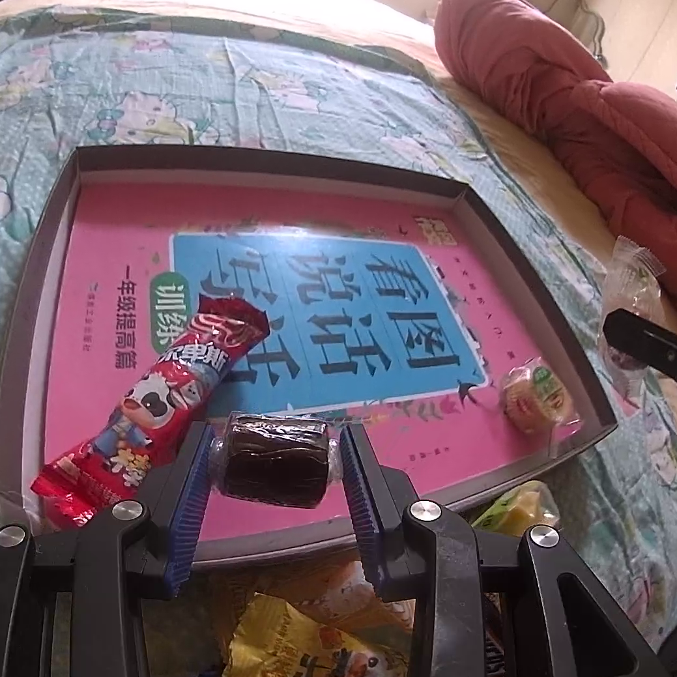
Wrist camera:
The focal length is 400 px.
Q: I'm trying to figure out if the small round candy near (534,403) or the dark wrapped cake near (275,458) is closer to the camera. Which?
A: the dark wrapped cake
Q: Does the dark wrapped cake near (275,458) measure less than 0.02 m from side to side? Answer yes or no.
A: no
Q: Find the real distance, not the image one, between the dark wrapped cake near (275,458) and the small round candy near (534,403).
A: approx 15.4 cm
